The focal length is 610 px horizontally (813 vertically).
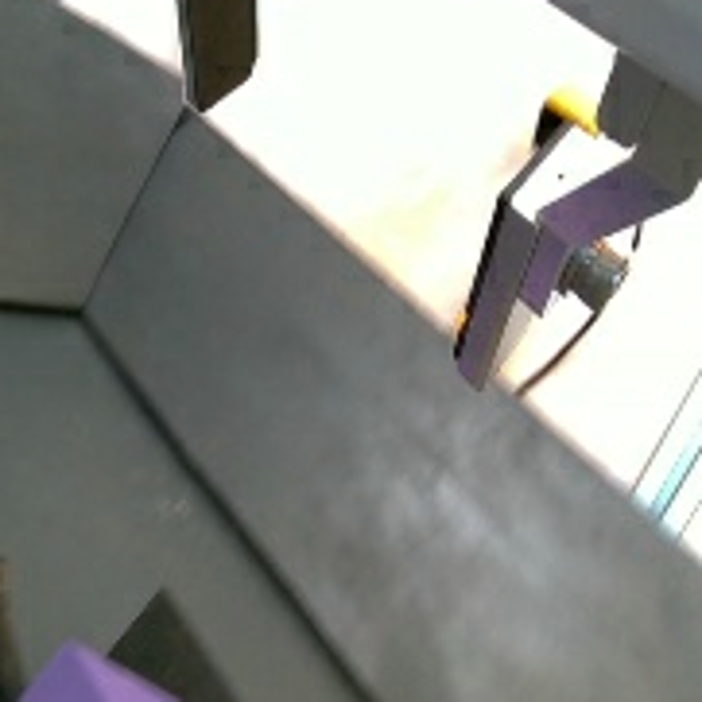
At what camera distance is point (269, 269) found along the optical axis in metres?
0.518

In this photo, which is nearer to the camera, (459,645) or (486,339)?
(486,339)

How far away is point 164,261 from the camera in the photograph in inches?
20.55

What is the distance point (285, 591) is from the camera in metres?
0.406

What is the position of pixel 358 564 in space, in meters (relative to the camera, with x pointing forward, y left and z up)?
(0.405, -0.004, -0.105)

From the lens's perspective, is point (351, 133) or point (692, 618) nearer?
point (692, 618)

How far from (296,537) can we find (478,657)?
0.416ft

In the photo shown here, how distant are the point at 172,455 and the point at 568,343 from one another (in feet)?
1.115

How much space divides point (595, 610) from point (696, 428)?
146mm

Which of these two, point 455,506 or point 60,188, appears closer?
point 455,506

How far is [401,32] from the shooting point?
24.21 inches

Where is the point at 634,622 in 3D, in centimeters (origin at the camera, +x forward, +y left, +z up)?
(39.6, -17.5, -12.6)

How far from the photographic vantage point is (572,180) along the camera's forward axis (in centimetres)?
10.4

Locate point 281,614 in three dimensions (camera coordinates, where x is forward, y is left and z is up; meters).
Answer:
(0.389, 0.045, -0.126)

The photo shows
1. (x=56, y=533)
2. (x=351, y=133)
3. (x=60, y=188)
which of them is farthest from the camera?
(x=351, y=133)

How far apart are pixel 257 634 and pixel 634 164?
1.054 feet

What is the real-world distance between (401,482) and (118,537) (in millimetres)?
191

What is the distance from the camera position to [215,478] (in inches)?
16.95

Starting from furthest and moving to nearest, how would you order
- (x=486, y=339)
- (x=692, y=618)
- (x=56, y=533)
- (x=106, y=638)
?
(x=692, y=618)
(x=56, y=533)
(x=106, y=638)
(x=486, y=339)

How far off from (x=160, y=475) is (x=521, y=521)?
248 mm

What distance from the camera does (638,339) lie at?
0.526m

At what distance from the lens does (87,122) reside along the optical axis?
512 millimetres

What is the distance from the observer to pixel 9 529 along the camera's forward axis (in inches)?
11.92
